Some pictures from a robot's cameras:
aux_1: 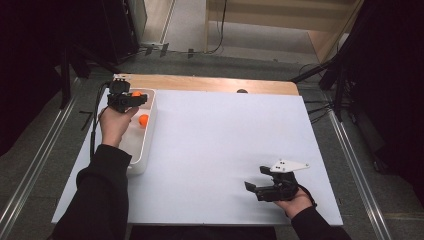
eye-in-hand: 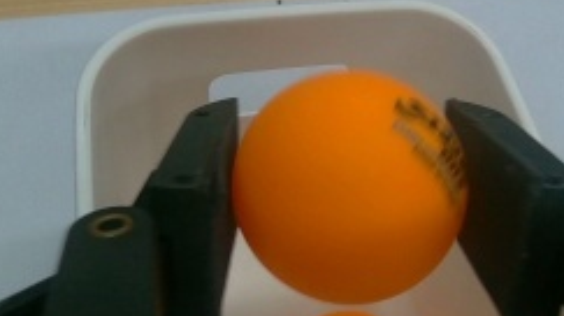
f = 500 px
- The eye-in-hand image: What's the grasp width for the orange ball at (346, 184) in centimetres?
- About 4.1 cm.
